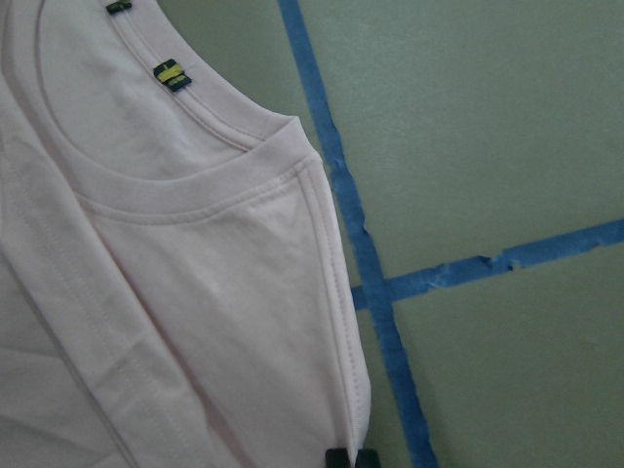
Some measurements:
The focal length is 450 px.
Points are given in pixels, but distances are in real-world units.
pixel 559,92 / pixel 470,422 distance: 17 centimeters.
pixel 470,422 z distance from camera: 19 centimeters.
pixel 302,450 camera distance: 18 centimeters.
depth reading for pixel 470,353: 19 centimeters.
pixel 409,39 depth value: 24 centimeters.
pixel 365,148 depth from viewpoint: 22 centimeters.
